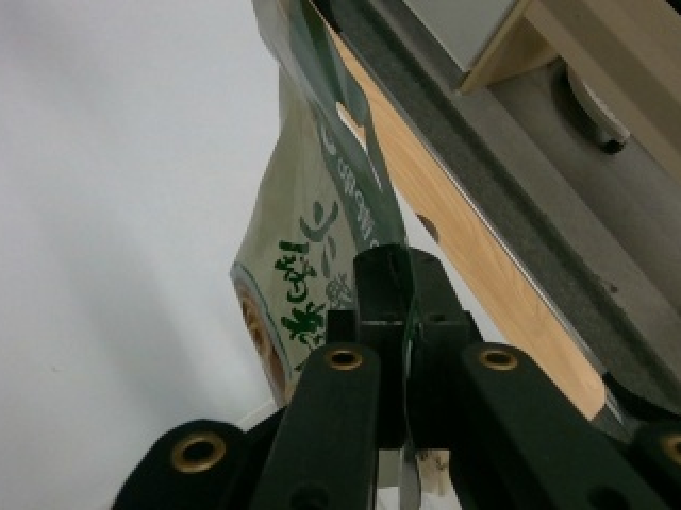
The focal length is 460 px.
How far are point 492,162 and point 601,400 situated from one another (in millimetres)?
1154

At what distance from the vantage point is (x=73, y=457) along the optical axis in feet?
0.964

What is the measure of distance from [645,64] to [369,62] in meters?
0.800

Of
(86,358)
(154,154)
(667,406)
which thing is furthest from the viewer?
(667,406)

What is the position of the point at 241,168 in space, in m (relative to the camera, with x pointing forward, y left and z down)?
(0.430, 0.091, -0.080)

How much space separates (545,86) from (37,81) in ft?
6.062

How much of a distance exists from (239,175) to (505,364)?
38.5 cm

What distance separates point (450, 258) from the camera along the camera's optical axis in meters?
0.485

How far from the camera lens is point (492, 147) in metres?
1.537

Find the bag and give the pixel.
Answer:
(313,245)

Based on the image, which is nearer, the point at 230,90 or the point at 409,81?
the point at 230,90

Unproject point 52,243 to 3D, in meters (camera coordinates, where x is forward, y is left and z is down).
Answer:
(0.347, 0.214, -0.009)

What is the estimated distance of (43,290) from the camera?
13.04 inches

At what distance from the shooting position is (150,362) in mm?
332

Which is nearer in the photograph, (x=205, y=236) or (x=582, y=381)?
(x=205, y=236)

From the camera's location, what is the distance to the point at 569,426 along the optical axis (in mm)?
57

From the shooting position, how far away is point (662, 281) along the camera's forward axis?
1.510 meters

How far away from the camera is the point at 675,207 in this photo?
172.3 centimetres
